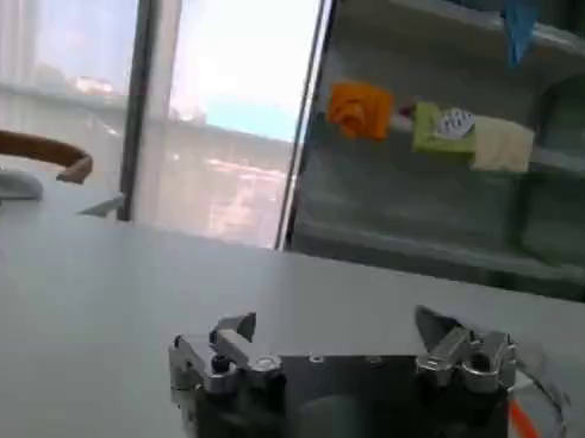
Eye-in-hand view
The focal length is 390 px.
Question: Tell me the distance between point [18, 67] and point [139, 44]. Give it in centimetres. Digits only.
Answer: 52.2

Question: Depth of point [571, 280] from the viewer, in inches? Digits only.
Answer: 48.8

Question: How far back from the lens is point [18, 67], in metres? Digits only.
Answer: 1.713

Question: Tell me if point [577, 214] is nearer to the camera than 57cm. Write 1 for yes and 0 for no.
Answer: 0

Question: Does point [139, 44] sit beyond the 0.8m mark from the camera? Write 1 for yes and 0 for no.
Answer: 1

